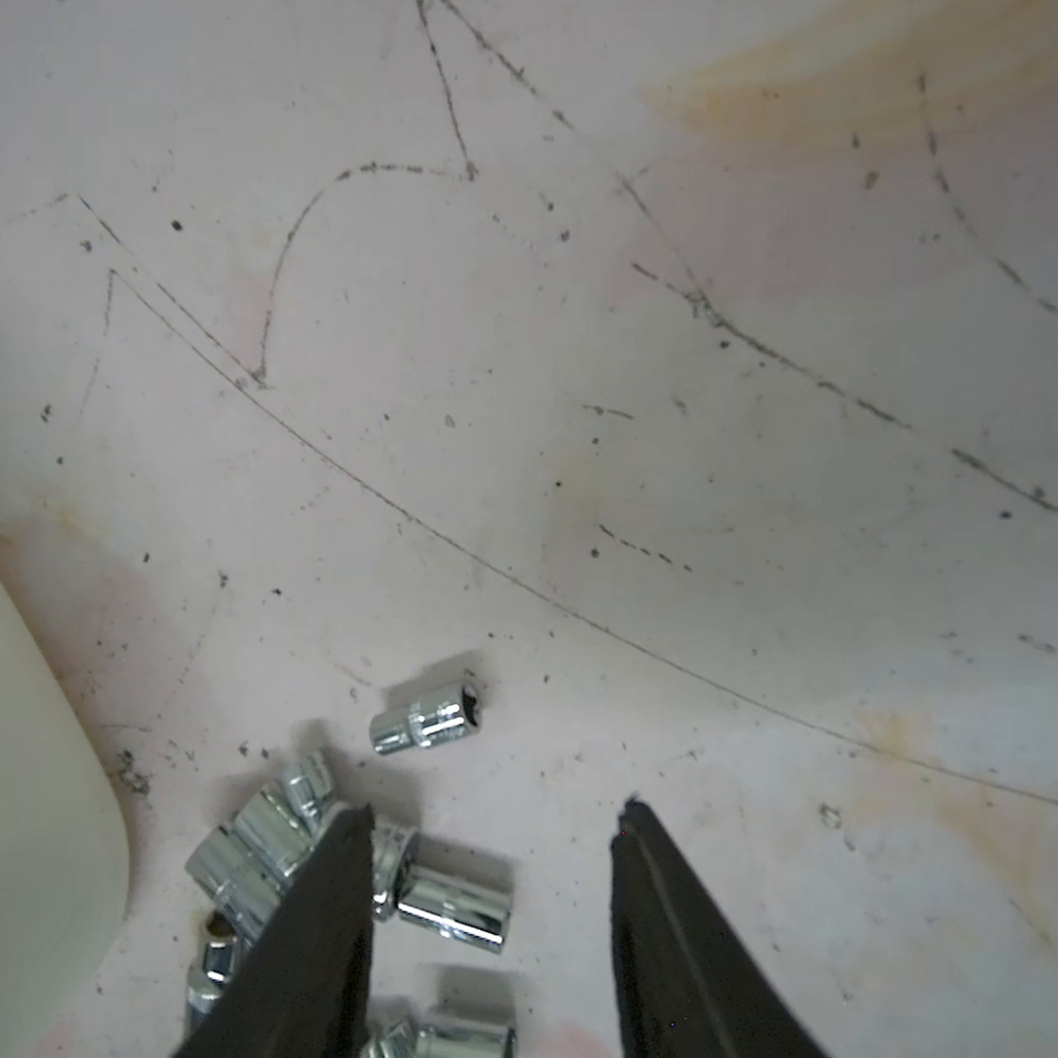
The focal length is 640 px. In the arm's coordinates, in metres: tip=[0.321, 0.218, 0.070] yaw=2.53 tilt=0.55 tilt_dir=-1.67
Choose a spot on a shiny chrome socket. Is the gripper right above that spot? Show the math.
Shiny chrome socket: pixel (439, 716)
Where the gripper would land: (556, 715)
Offset right in the image ≈ -0.027 m
Offset up in the image ≈ -0.002 m
Image right, in the arm's axes = (cos(yaw), sin(yaw)) = (cos(2.53), sin(2.53)) = (-0.819, 0.574)
Image up, in the arm's axes = (-sin(yaw), cos(yaw)) = (-0.574, -0.819)
Move = offset right · image right + offset up · image up = -0.027 · (-0.819, 0.574) + (-0.002) · (-0.574, -0.819) = (0.023, -0.014) m
Goal = tip + move = (0.321, 0.218) + (0.023, -0.014) = (0.344, 0.204) m
Length of the move = √(0.023² + (-0.014)²) = 0.027 m
Lined up (within 0.02 m)? 0.027 ≥ 0.02, so no
